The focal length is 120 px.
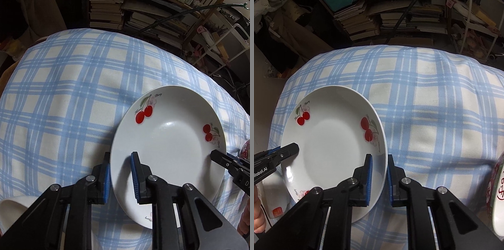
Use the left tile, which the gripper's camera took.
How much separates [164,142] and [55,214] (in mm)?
139

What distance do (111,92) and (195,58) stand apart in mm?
852

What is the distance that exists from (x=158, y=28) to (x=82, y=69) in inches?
29.32

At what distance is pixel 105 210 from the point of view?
0.11 metres

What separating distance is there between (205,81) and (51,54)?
0.30 metres

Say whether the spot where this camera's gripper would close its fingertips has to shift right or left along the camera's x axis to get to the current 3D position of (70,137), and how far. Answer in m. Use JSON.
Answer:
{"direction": "left", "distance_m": 0.057}

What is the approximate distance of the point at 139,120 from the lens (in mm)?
134

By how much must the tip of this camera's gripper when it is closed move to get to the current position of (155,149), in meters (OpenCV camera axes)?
(0.042, -0.004, 0.011)

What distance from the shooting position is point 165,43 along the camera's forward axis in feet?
2.16

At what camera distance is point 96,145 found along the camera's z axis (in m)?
0.13

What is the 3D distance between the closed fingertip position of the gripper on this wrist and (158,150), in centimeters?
4.8

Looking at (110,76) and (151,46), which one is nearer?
(110,76)

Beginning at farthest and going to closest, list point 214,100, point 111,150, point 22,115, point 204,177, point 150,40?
1. point 150,40
2. point 214,100
3. point 204,177
4. point 22,115
5. point 111,150

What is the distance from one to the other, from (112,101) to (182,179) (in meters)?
0.14

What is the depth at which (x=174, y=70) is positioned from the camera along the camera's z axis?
0.566 feet

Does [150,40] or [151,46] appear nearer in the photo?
[151,46]

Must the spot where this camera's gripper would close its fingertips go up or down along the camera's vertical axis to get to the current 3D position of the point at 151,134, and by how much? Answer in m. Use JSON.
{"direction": "up", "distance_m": 0.023}

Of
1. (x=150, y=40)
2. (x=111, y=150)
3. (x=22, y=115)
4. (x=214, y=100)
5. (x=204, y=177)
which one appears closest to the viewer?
(x=111, y=150)

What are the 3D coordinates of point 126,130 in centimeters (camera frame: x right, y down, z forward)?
(0.1, 0.6, 11.9)

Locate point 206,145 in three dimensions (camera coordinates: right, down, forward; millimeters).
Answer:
(135, 32, 160)

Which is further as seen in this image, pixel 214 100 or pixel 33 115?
pixel 214 100

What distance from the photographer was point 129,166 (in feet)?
0.39

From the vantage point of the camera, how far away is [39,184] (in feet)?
0.35

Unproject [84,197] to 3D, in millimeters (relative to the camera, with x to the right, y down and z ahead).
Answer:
(-23, 42, 56)

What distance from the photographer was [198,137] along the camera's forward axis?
16.2 centimetres

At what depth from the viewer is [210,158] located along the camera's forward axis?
0.15 metres

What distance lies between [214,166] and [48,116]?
10.14 inches
